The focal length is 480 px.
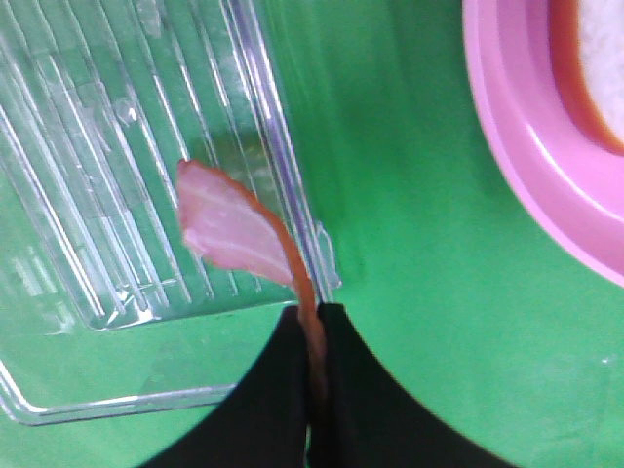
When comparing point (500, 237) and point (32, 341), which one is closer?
point (500, 237)

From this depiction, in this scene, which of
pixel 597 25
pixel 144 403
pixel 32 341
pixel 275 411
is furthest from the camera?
pixel 32 341

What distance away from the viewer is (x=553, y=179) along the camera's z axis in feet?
0.534

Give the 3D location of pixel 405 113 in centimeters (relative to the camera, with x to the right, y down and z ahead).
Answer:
(3.5, -3.6, 17.5)

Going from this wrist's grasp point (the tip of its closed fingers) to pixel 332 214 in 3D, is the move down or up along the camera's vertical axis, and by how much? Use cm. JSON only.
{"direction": "up", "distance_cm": 3.1}

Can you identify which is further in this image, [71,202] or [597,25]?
[71,202]

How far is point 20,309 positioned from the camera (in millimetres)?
229

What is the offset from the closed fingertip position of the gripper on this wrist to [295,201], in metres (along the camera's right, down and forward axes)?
(-0.006, -0.036, 0.072)

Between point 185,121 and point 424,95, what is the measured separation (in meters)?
0.089

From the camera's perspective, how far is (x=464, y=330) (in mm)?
212

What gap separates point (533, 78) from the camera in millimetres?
159

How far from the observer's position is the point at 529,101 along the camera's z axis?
0.161 meters

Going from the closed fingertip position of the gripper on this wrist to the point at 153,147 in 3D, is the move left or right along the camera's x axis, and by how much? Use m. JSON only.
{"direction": "left", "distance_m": 0.061}

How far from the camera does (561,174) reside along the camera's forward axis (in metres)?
0.165

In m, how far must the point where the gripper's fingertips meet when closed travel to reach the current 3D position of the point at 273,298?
0.094

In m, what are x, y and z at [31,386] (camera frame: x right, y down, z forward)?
(-0.143, 0.089, 0.249)

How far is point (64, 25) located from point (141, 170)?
0.188 ft

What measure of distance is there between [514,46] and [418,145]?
45mm

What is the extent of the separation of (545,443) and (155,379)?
0.192 metres

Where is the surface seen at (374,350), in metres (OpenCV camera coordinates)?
(0.030, 0.063, 0.221)

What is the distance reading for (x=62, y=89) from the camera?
0.183m

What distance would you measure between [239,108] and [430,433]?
13.9 centimetres

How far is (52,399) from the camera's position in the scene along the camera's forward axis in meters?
0.251

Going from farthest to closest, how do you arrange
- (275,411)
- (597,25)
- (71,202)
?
(71,202) → (597,25) → (275,411)

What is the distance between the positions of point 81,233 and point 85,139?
0.140 feet

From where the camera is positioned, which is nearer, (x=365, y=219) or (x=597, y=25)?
(x=597, y=25)

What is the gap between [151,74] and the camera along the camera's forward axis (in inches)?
6.99
